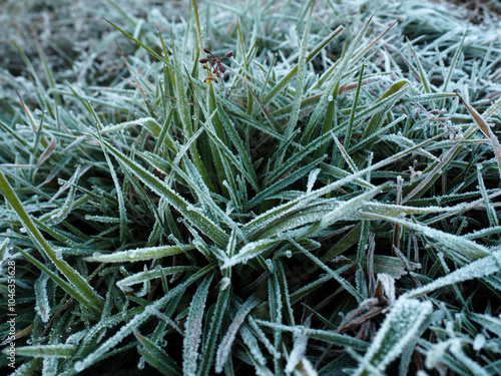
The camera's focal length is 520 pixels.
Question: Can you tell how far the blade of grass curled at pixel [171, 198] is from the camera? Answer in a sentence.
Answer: It's 294 mm away.

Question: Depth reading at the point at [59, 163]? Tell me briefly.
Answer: About 393 mm.

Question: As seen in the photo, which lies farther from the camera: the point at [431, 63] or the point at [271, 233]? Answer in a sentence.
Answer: I think the point at [431, 63].

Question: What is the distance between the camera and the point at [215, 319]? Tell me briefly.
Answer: Looks like 288 mm.

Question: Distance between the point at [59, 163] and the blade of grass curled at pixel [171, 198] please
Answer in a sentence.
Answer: That's roughly 142 mm.

